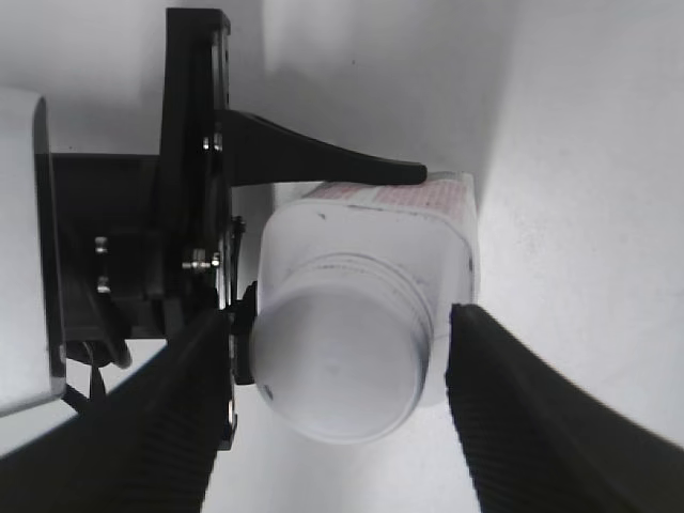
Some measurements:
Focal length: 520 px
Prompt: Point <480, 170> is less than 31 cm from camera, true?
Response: Yes

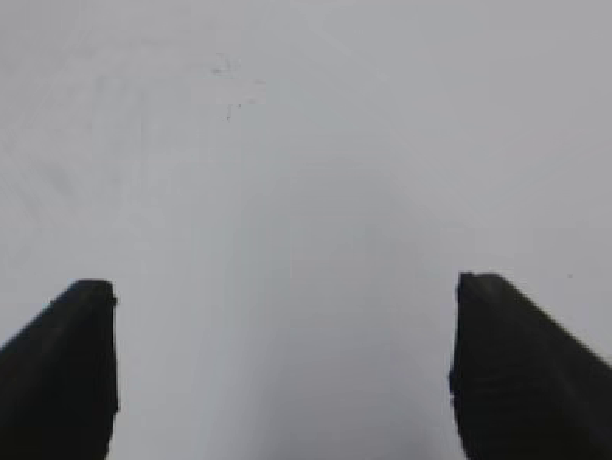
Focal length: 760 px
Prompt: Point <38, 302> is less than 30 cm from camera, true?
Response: No

